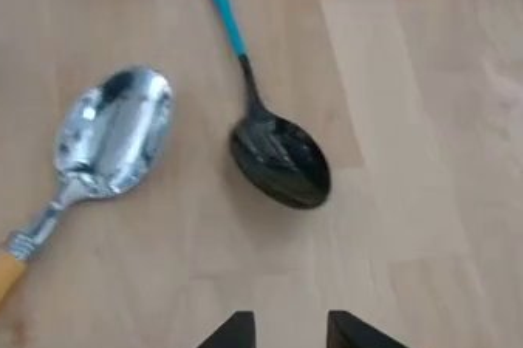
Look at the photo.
[request] To put the blue-handled black spoon at (273,147) on the opposite side of the orange-handled silver spoon at (61,172) in the camera's view, should it be moved left or right?
(A) left
(B) right
[reply] (A)
[request] Would pushing the blue-handled black spoon at (273,147) to the left, as seen from the camera, move it toward the orange-handled silver spoon at (61,172)?
(A) yes
(B) no
[reply] (A)
